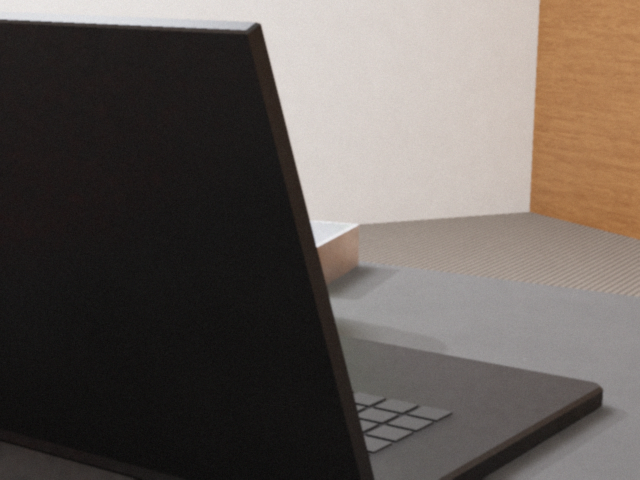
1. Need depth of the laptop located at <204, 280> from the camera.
0.517 m
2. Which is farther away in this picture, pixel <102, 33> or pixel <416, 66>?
pixel <416, 66>
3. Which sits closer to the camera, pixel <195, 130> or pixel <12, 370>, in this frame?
pixel <195, 130>
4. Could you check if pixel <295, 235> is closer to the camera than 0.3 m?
no
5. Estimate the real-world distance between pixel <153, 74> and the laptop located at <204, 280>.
0.085 m
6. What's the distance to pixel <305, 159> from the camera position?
4.848 m
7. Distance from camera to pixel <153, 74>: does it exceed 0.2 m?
yes
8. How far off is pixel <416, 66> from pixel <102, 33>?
4.575 m
